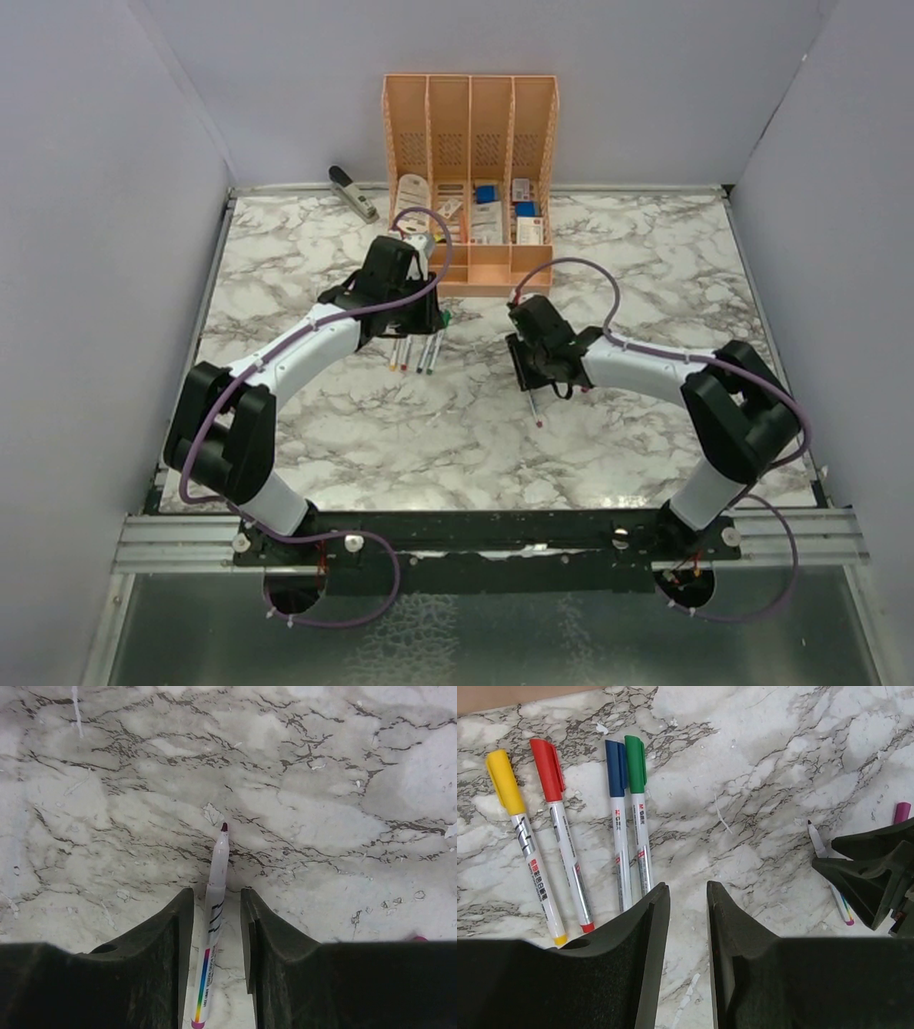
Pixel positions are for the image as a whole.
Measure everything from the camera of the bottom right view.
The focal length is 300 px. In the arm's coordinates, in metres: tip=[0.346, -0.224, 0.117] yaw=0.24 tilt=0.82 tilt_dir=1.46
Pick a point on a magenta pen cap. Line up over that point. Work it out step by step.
Magenta pen cap: at (901, 810)
Spot straight below the gripper: (650, 861)
Offset right in the image: about 0.280 m
Offset up in the image: about 0.043 m
Image right, in the arm's axes = (cos(yaw), sin(yaw)) = (cos(0.24), sin(0.24)) = (0.971, 0.238)
Image up, in the arm's axes = (-sin(yaw), cos(yaw)) = (-0.238, 0.971)
Move = offset right * image right + offset up * image up = 0.280 * (0.971, 0.238) + 0.043 * (-0.238, 0.971) = (0.262, 0.108) m
New position = tip + move = (0.346, -0.224) + (0.262, 0.108) = (0.608, -0.116) m
Length of the move = sqrt(0.262^2 + 0.108^2) = 0.283 m
Already lined up (within 0.02 m)? 0.283 >= 0.02, so no
